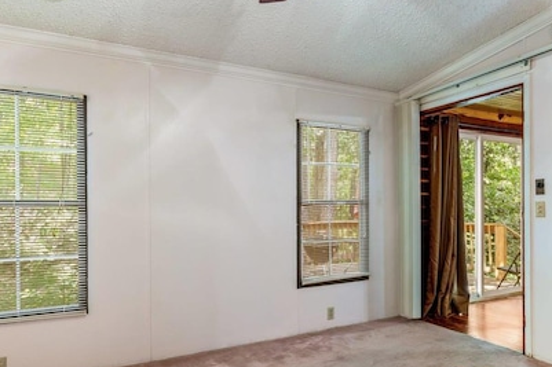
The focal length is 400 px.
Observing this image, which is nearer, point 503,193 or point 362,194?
point 362,194

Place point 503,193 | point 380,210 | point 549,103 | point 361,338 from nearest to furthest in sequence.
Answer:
point 549,103, point 361,338, point 380,210, point 503,193

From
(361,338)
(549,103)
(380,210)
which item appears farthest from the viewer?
(380,210)

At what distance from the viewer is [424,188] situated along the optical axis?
14.5ft

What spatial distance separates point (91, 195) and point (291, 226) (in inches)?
65.7

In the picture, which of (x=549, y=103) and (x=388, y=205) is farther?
(x=388, y=205)

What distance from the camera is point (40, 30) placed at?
305cm

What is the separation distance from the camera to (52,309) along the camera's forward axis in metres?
3.00

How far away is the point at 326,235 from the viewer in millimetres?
3974

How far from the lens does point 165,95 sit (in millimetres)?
3419

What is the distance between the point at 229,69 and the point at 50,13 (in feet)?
4.30

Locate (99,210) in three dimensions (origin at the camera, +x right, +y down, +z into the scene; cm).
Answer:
(-130, 22, 315)

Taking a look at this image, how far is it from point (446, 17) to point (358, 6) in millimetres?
716

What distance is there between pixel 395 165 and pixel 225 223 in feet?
6.67

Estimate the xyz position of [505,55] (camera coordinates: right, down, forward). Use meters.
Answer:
(1.93, -1.07, 3.24)

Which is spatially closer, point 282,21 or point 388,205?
point 282,21

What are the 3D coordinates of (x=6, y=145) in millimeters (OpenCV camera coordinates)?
(-1810, -248, 2969)

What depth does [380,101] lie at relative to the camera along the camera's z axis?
4.35 meters

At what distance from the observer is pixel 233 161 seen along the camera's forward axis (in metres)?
3.60

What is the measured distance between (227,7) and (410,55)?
1.67 m

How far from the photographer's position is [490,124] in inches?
201

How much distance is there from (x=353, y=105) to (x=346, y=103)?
0.09 metres

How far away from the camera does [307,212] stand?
389 cm
